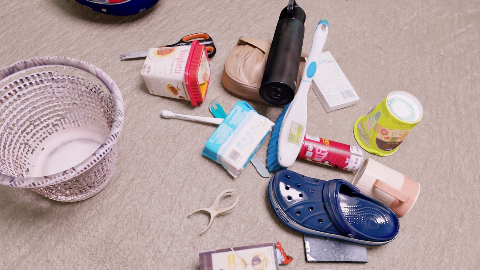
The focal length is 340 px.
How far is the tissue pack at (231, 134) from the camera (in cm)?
69.7
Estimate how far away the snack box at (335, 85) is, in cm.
84.5
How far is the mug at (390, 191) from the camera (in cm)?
67.3
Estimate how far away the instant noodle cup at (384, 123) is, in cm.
74.6
